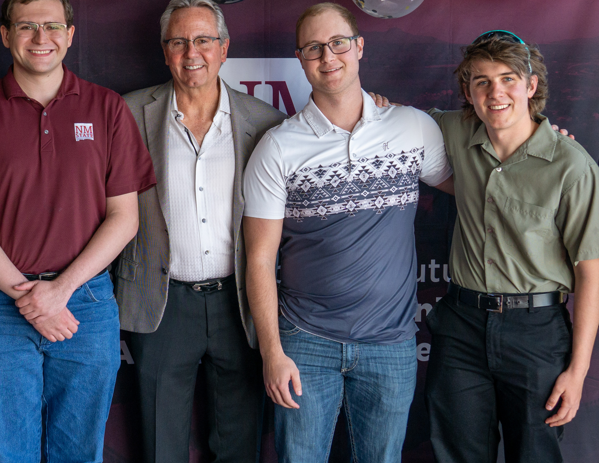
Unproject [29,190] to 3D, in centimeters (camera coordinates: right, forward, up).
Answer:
(-83, 232, 12)

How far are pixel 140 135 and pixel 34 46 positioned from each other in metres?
0.42

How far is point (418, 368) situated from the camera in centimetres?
306

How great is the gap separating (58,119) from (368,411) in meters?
1.32

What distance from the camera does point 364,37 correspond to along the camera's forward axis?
2897 mm

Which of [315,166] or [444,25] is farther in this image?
[444,25]

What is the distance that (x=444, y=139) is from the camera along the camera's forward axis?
256 cm

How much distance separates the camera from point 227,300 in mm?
2536

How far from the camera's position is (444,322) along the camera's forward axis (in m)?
2.47

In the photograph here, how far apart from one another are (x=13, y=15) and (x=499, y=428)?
201 cm

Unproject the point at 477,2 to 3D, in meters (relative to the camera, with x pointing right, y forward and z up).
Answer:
(0.65, 2.94, 0.85)

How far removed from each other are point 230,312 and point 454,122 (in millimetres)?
948

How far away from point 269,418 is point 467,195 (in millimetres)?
1136

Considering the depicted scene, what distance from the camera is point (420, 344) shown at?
119 inches

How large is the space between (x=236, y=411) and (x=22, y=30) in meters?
1.42

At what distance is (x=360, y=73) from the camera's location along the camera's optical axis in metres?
2.91

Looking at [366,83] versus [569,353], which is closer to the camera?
[569,353]

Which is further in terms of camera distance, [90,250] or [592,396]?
[592,396]

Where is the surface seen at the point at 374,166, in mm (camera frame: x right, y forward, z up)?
(226, 2394, 198)

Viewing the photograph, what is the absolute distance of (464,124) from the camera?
8.27ft

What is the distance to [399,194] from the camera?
2428 mm
